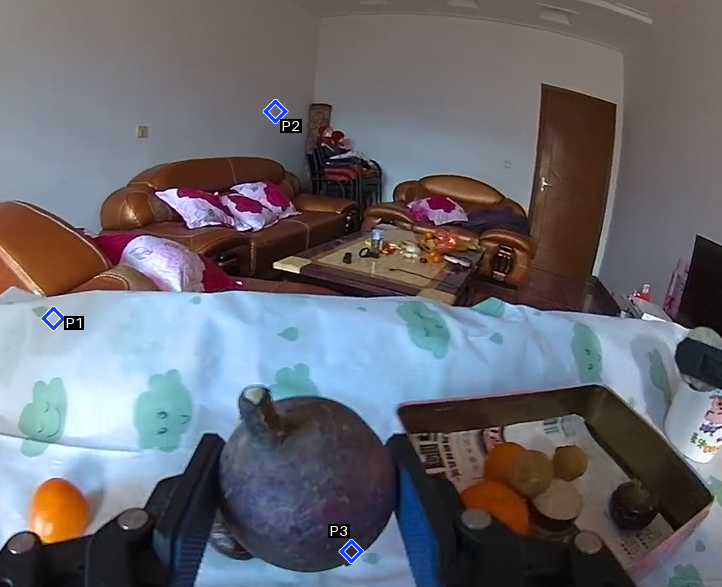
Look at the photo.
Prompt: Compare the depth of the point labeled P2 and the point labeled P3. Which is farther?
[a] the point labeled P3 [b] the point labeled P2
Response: b

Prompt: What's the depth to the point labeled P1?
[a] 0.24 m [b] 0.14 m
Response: a

